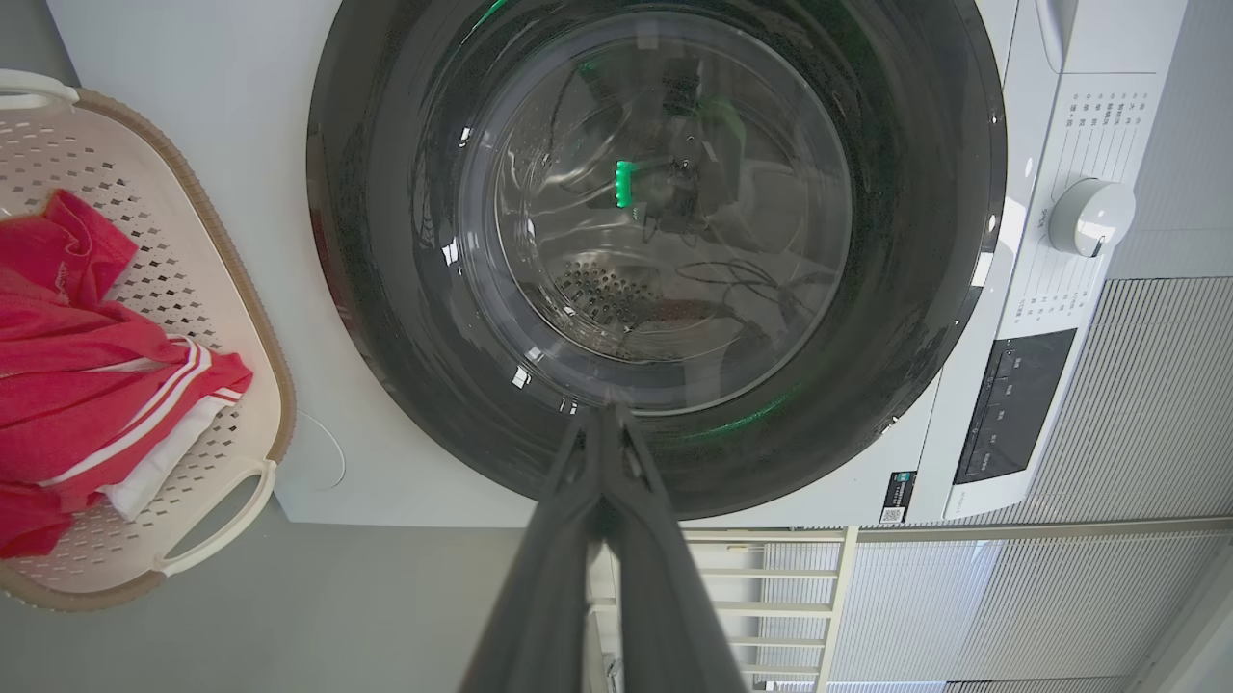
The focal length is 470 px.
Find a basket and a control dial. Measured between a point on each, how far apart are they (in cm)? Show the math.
Basket: at (195, 275), depth ~ 34.0 cm
Control dial: at (1093, 213), depth ~ 28.0 cm
Difference in the image plane ~ 61.3 cm
Depth difference = 34.0 - 28.0 = 6.0 cm
Distance = sqrt(difference in the image plane**2 + depth difference**2) = sqrt(61.3**2 + 6.0**2) = 61.6 cm
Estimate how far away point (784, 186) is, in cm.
31.6
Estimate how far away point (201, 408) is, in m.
0.349
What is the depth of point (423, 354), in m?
0.341
